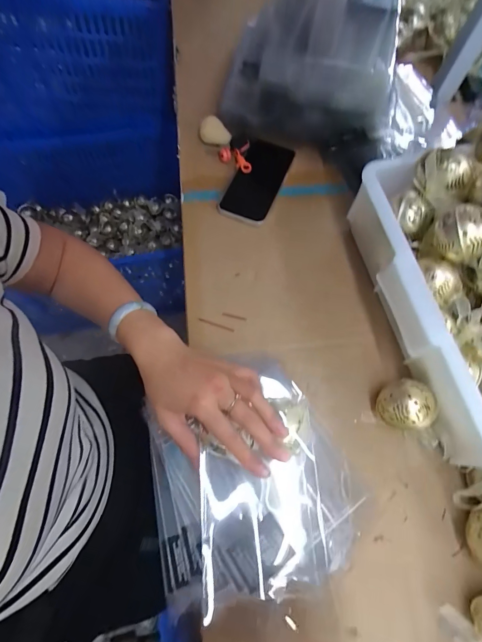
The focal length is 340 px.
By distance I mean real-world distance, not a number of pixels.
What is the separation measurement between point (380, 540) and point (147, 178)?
119.9cm

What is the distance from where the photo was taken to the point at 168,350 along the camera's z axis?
0.35m

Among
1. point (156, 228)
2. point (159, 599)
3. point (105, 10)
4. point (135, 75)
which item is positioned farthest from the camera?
point (156, 228)

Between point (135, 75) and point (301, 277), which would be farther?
point (135, 75)

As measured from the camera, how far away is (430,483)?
1.197 ft

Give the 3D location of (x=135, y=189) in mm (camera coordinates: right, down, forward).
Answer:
(-379, -471, 1211)

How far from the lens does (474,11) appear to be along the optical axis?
49.6cm

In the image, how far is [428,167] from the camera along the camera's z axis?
353 millimetres

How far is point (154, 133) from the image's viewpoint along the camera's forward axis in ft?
3.41

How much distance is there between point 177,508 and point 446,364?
0.30 meters

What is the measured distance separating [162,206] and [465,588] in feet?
4.11

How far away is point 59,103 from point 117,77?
0.723 ft

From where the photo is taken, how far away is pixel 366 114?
45.1cm

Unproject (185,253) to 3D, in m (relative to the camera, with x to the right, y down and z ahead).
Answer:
(-0.074, -0.091, 0.456)

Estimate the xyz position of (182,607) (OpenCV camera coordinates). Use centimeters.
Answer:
(-5.7, 27.8, 32.9)

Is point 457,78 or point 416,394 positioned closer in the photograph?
point 416,394

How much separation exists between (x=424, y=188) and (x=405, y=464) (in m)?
0.30

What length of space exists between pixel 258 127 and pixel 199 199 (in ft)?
0.47

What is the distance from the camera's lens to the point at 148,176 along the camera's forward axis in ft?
3.85

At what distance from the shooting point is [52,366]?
291mm

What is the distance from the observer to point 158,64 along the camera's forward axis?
83.8cm

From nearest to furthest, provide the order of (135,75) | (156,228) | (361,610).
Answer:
(361,610) < (135,75) < (156,228)
